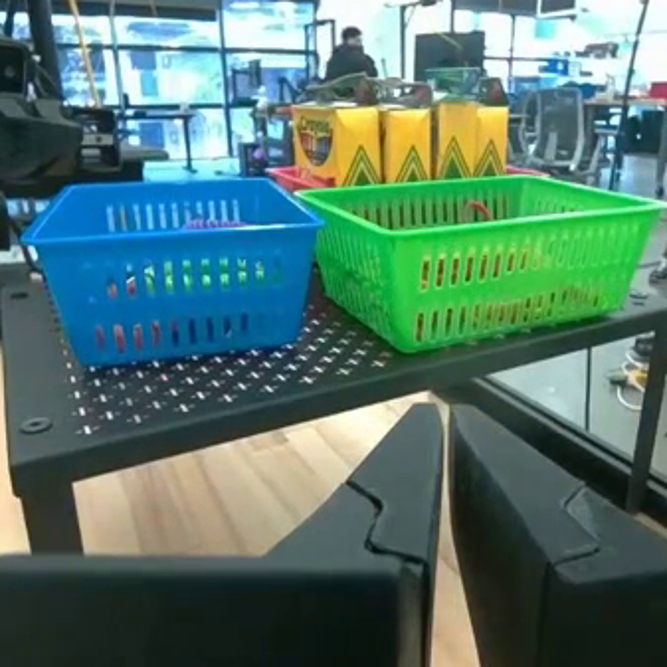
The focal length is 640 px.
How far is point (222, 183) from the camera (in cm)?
38.0
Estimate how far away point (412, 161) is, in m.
0.372
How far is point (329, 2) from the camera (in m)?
4.020
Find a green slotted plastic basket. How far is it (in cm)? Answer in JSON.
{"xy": [468, 258], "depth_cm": 25.9}
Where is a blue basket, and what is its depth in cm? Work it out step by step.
Pixel: (173, 258)
Opposite edges: (46, 276), (309, 266)
Apparent size = √((309 - 46)² + (276 - 266)²) = 263 px
True size ≈ 9.8 cm
Depth = focal length × true size / apparent size = 640 × 9.8 / 263 = 23.8 cm
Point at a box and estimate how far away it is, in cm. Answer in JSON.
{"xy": [337, 127], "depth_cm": 35.8}
